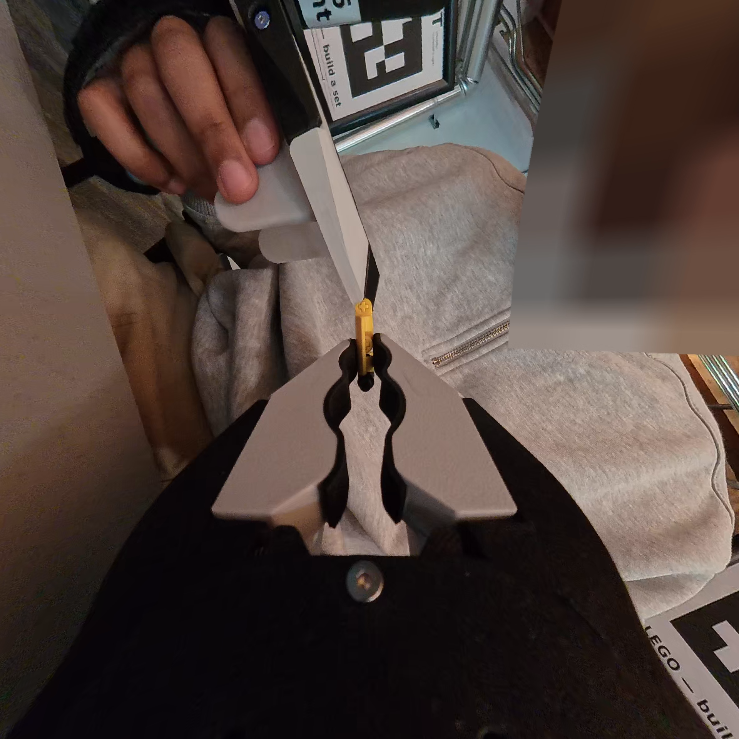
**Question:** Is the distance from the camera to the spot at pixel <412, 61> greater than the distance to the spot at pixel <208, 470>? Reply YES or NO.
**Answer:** YES

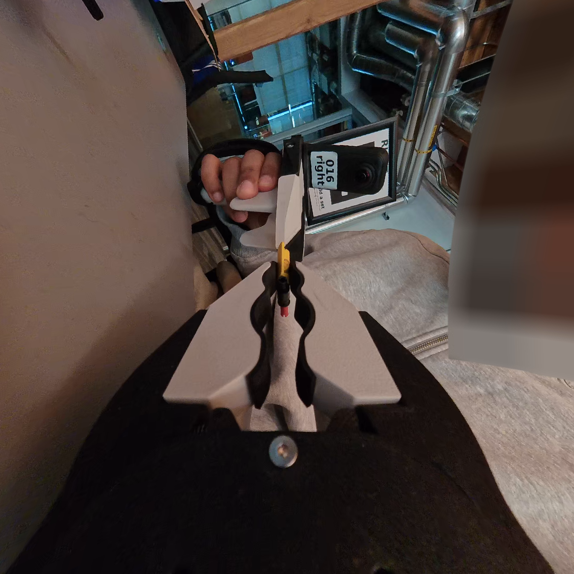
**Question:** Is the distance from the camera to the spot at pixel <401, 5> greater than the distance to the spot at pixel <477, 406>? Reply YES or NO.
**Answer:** YES

